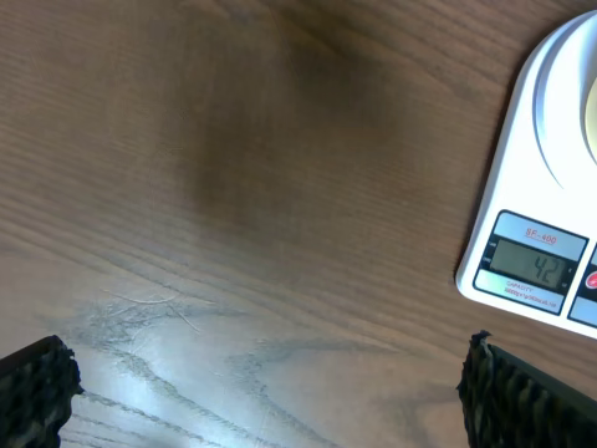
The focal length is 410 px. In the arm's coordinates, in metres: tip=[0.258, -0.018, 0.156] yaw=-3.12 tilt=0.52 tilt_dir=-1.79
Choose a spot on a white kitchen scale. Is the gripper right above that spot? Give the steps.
White kitchen scale: pixel (565, 259)
Spot straight below the gripper: (236, 288)
Offset right in the image ≈ 0.216 m
Offset up in the image ≈ 0.020 m
Image right, in the arm's axes = (cos(yaw), sin(yaw)) = (cos(-3.12), sin(-3.12)) = (-1.000, -0.022)
Image up, in the arm's axes = (-sin(yaw), cos(yaw)) = (0.022, -1.000)
Move = offset right · image right + offset up · image up = 0.216 · (-1.000, -0.022) + 0.020 · (0.022, -1.000) = (-0.216, -0.025) m
Goal = tip + move = (0.258, -0.018) + (-0.216, -0.025) = (0.042, -0.043) m
Length of the move = √((-0.216)² + (-0.025)²) = 0.217 m
Lined up (within 0.02 m)? 0.217 ≥ 0.02, so no
